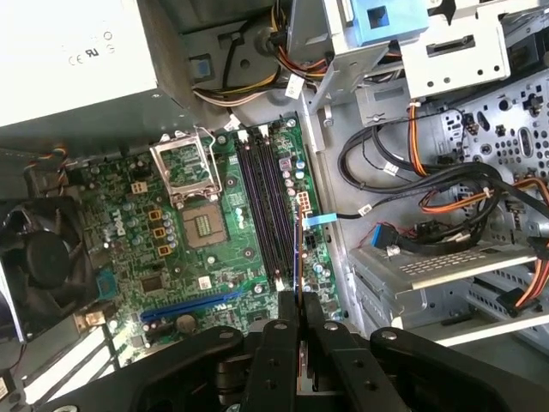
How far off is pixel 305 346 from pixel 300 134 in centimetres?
25.3

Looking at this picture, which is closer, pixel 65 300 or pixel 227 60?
pixel 65 300

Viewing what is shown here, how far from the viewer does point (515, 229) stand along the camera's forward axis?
283 mm

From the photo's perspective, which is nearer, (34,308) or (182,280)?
(34,308)

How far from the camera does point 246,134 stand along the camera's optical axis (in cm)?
33.0

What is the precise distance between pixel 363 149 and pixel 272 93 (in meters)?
0.110

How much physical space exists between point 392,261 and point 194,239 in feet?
0.629

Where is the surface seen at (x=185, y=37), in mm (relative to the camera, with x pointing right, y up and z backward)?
(-91, 177, -344)

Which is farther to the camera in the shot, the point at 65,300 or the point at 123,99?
the point at 65,300

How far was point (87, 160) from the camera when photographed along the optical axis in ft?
1.123

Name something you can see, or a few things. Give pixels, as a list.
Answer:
- ram (298, 258)

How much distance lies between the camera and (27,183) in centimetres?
27.7

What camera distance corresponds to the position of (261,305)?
0.354 metres

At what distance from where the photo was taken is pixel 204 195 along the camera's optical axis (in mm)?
341

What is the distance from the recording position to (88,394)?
3.07 inches

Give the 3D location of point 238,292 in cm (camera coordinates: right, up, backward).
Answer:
(-3.8, -8.5, -35.3)

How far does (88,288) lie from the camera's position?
0.288 m

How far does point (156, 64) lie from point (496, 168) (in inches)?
11.11
